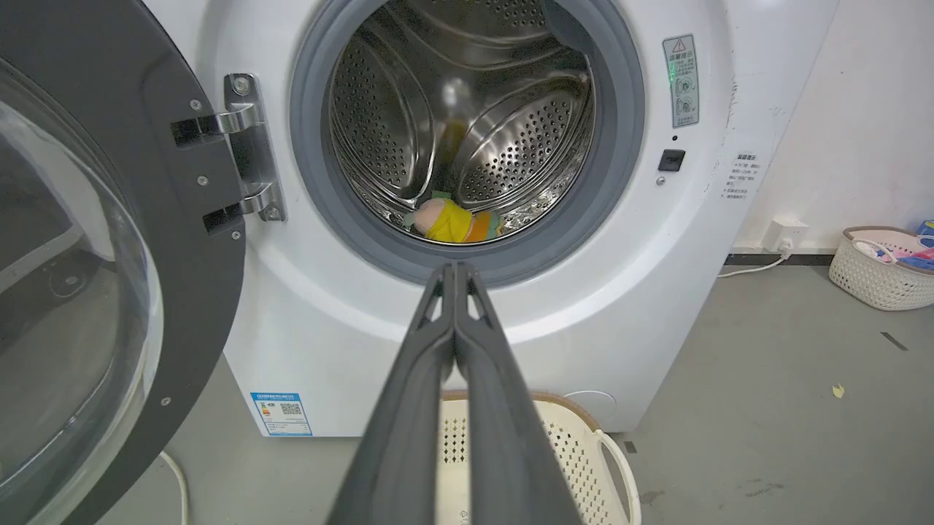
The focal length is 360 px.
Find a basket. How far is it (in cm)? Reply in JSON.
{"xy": [579, 438], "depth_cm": 48.8}
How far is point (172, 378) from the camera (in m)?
0.30
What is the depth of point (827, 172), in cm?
93.4
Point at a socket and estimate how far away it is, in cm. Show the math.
Position in the image: (786, 228)
Edges: (777, 251), (792, 218)
Size in the image = √((792 − 777)² + (251 − 218)²) = 36 px
True size ≈ 10.3 cm
Distance from the camera = focal length × true size ÷ size in the image = 360 × 10.3 ÷ 36 = 103.0 cm
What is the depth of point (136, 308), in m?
0.24
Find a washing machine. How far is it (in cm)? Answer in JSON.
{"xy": [657, 95], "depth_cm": 32.8}
